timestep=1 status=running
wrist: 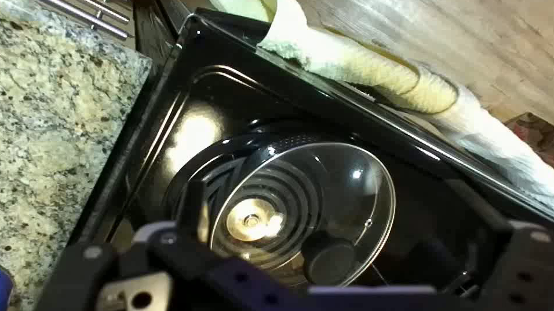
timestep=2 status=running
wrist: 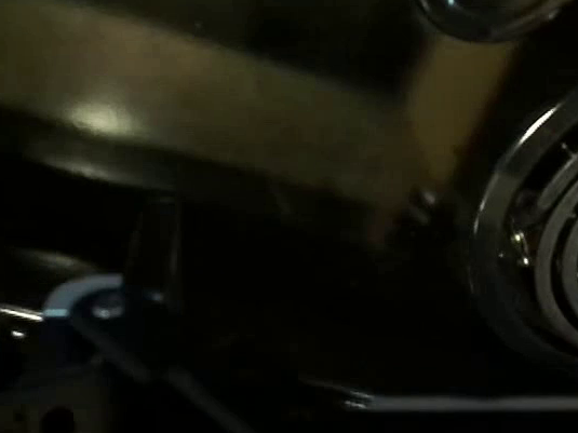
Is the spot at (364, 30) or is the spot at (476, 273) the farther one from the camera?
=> The more distant is the spot at (476, 273).
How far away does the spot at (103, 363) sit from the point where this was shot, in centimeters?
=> It's roughly 10.5cm from the lens.
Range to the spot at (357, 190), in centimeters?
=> The camera is 35.6cm from the spot at (357, 190).
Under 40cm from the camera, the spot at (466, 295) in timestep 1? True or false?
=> false
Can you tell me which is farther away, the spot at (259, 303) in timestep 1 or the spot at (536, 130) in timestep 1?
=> The spot at (536, 130) in timestep 1 is more distant.
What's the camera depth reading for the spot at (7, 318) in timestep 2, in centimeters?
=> The depth is 37.3cm.
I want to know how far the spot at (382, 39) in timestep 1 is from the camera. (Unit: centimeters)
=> The depth is 147.7cm.
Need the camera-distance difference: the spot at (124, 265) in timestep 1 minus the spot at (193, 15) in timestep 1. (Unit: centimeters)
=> Around -25.0cm, I think.
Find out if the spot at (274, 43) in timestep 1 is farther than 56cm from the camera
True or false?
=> false
